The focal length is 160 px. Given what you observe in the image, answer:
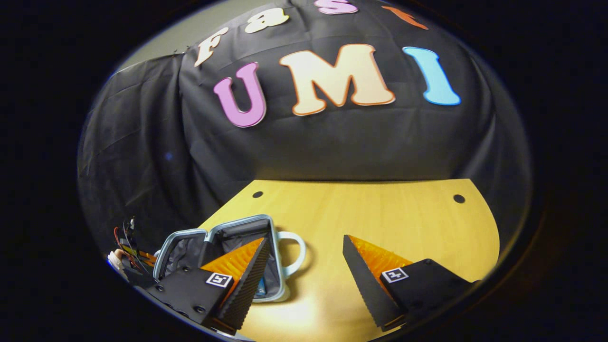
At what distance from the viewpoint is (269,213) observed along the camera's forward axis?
537 millimetres

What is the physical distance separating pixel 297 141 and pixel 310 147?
56mm

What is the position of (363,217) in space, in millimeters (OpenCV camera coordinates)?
(182, 143, 424)

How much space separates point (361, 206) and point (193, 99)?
3.318 feet

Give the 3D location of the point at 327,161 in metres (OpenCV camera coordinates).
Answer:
(0.092, -0.066, 0.572)

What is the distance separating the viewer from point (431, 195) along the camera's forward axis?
404 mm

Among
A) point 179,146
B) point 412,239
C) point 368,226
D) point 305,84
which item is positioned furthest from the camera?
point 179,146

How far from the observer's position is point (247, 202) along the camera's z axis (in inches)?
24.74

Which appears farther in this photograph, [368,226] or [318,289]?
[368,226]

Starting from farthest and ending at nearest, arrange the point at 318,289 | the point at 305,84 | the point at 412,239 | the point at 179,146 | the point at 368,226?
the point at 179,146
the point at 305,84
the point at 368,226
the point at 412,239
the point at 318,289

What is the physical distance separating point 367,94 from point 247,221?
60.4cm

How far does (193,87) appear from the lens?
530 mm

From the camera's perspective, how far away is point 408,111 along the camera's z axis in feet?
1.26

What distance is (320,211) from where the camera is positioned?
1.624 feet

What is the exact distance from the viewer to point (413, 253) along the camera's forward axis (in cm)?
25.6

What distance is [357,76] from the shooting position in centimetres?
38.5

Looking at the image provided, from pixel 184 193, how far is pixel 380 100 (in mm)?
1136

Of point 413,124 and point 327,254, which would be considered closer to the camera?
point 327,254

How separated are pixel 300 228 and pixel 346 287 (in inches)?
9.82

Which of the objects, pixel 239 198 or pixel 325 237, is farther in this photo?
pixel 239 198

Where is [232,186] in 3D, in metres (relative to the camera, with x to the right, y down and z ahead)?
(-0.430, 0.071, 0.834)

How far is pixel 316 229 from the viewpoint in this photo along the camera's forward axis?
42.6 cm

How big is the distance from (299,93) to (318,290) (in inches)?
25.96
